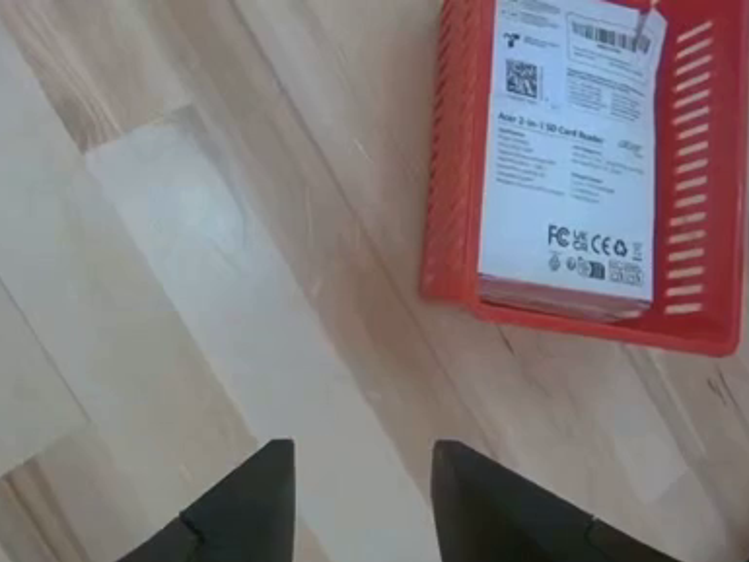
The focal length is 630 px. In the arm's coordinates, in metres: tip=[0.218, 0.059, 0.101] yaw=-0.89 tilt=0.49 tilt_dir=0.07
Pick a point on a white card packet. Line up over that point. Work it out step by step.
White card packet: at (574, 158)
Where the gripper would land: (237, 415)
Offset right in the image ≈ 0.119 m
Offset up in the image ≈ 0.095 m
Image right, in the arm's axes = (cos(yaw), sin(yaw)) = (cos(-0.89), sin(-0.89)) = (0.629, -0.777)
Image up, in the arm's axes = (-sin(yaw), cos(yaw)) = (0.777, 0.629)
Move = offset right × image right + offset up × image up = 0.119 × (0.629, -0.777) + 0.095 × (0.777, 0.629) = (0.149, -0.033) m
New position = tip + move = (0.218, 0.059) + (0.149, -0.033) = (0.367, 0.026) m
Length of the move = √(0.149² + (-0.033)²) = 0.153 m
Lined up already (within 0.02 m)? 0.153 ≥ 0.02, so no
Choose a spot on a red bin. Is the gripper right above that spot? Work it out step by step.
Red bin: at (724, 175)
Where the gripper would land: (237, 415)
Offset right in the image ≈ 0.173 m
Offset up in the image ≈ 0.089 m
Image right, in the arm's axes = (cos(yaw), sin(yaw)) = (cos(-0.89), sin(-0.89)) = (0.629, -0.777)
Image up, in the arm's axes = (-sin(yaw), cos(yaw)) = (0.777, 0.629)
Move = offset right × image right + offset up × image up = 0.173 × (0.629, -0.777) + 0.089 × (0.777, 0.629) = (0.178, -0.078) m
New position = tip + move = (0.218, 0.059) + (0.178, -0.078) = (0.396, -0.019) m
Length of the move = √(0.178² + (-0.078)²) = 0.194 m
Lined up (within 0.02 m)? 0.194 ≥ 0.02, so no
